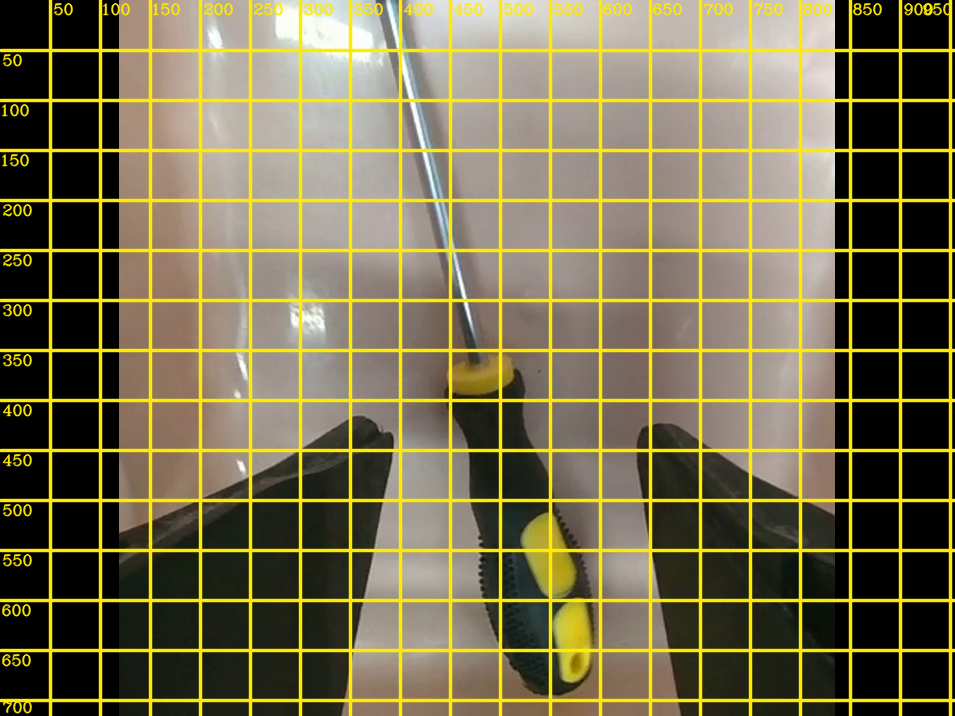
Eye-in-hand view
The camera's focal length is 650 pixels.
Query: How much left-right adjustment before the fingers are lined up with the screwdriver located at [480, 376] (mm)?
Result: 8 mm to the left
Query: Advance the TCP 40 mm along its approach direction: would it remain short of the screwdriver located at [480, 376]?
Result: no
